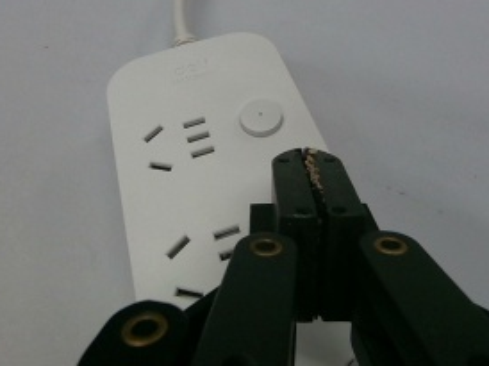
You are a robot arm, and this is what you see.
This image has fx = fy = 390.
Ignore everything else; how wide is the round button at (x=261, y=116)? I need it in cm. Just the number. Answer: 1.4
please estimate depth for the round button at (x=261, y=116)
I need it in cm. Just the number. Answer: 12.8
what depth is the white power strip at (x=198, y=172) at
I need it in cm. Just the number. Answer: 12.1
